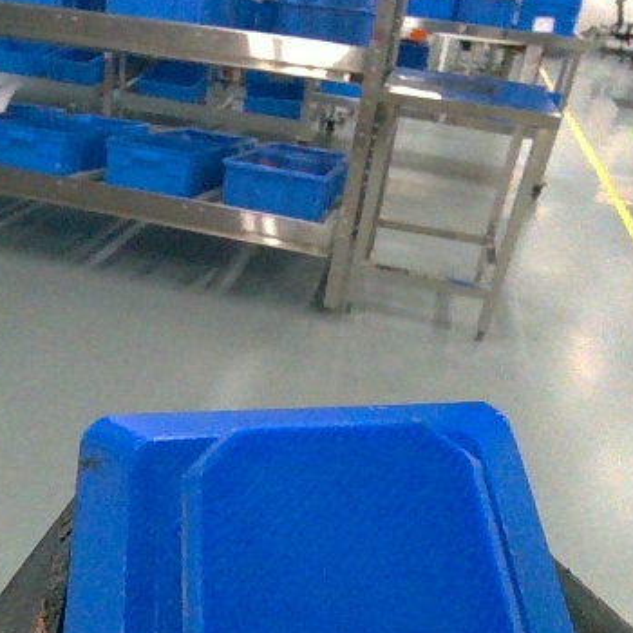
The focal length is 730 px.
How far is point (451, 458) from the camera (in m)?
0.073
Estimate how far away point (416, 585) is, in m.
0.067
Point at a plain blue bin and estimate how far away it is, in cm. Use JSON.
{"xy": [310, 588], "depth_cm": 6.6}
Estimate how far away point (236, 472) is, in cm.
7.0
